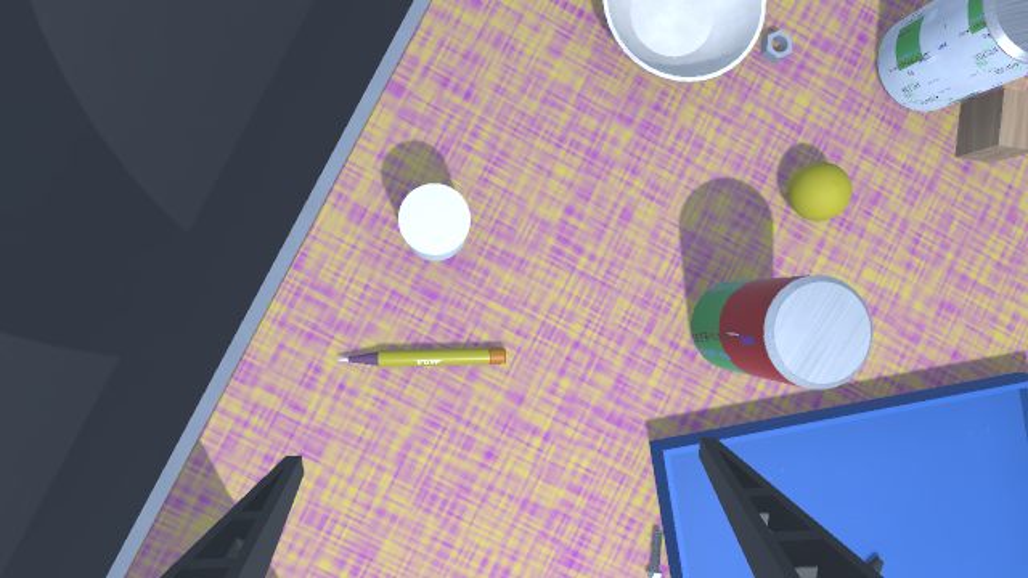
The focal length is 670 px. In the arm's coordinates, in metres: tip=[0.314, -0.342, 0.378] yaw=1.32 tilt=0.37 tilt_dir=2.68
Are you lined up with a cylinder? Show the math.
Cylinder: at (434, 222)
Where the gripper would land: (462, 353)
Gap right in the picture ≈ -0.015 m
Gap up in the picture ≈ 0.086 m
Picture right, in the arm's axes = (cos(yaw), sin(yaw)) = (cos(1.32), sin(1.32)) = (0.248, 0.969)
Picture up, in the arm's axes = (-sin(yaw), cos(yaw)) = (-0.969, 0.248)
Move = gap right × picture right + gap up × picture up = -0.015 × (0.248, 0.969) + 0.086 × (-0.969, 0.248) = (-0.087, 0.007) m
New position = tip + move = (0.314, -0.342) + (-0.087, 0.007) = (0.227, -0.335) m
Length of the move = √((-0.087)² + 0.007²) = 0.087 m
Lined up (within 0.02 m)? 0.087 ≥ 0.02, so no
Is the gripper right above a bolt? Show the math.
Bolt: at (656, 556)
Where the gripper would land: (462, 353)
Gap right in the picture ≈ 0.136 m
Gap up in the picture ≈ -0.154 m
Picture right, in the arm's axes = (cos(yaw), sin(yaw)) = (cos(1.32), sin(1.32)) = (0.248, 0.969)
Picture up, in the arm's axes = (-sin(yaw), cos(yaw)) = (-0.969, 0.248)
Move = gap right × picture right + gap up × picture up = 0.136 × (0.248, 0.969) + (-0.154) × (-0.969, 0.248) = (0.183, 0.094) m
New position = tip + move = (0.314, -0.342) + (0.183, 0.094) = (0.497, -0.248) m
Length of the move = √(0.183² + 0.094²) = 0.206 m
Lined up (within 0.02 m)? 0.206 ≥ 0.02, so no
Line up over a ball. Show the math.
Ball: at (819, 191)
Where the gripper would land: (462, 353)
Gap right in the picture ≈ 0.254 m
Gap up in the picture ≈ 0.102 m
Picture right, in the arm's axes = (cos(yaw), sin(yaw)) = (cos(1.32), sin(1.32)) = (0.248, 0.969)
Picture up, in the arm's axes = (-sin(yaw), cos(yaw)) = (-0.969, 0.248)
Move = gap right × picture right + gap up × picture up = 0.254 × (0.248, 0.969) + 0.102 × (-0.969, 0.248) = (-0.036, 0.271) m
New position = tip + move = (0.314, -0.342) + (-0.036, 0.271) = (0.278, -0.071) m
Length of the move = √((-0.036)² + 0.271²) = 0.273 m
Lined up to begin with (within 0.02 m)? 0.273 ≥ 0.02, so no
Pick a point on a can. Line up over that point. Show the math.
Can: at (784, 329)
Where the gripper would land: (462, 353)
Gap right in the picture ≈ 0.179 m
Gap up in the picture ≈ 0.013 m
Picture right, in the arm's axes = (cos(yaw), sin(yaw)) = (cos(1.32), sin(1.32)) = (0.248, 0.969)
Picture up, in the arm's axes = (-sin(yaw), cos(yaw)) = (-0.969, 0.248)
Move = gap right × picture right + gap up × picture up = 0.179 × (0.248, 0.969) + 0.013 × (-0.969, 0.248) = (0.032, 0.177) m
New position = tip + move = (0.314, -0.342) + (0.032, 0.177) = (0.346, -0.165) m
Length of the move = √(0.032² + 0.177²) = 0.180 m
Lined up to begin with (within 0.02 m)? 0.180 ≥ 0.02, so no
